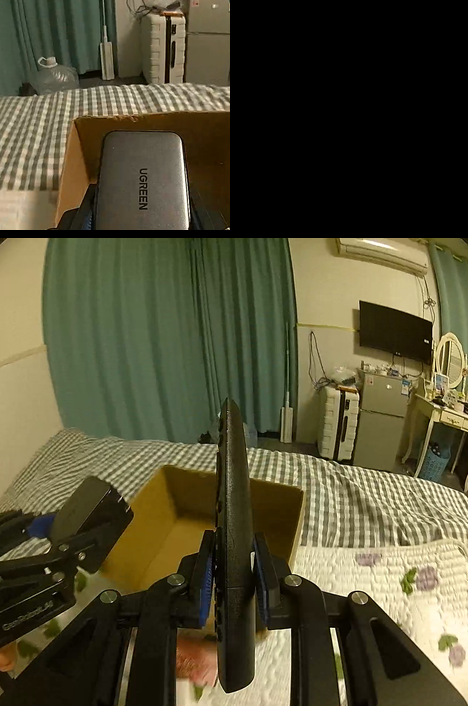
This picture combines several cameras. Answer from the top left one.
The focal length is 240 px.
range to the fridge at (209, 40): 167 centimetres.
camera depth of the point at (130, 37): 206 centimetres.
direct distance the grey UGREEN charger block at (143, 193)–the fridge at (209, 40): 184 centimetres.
camera range to the grey UGREEN charger block at (143, 193): 9 centimetres.
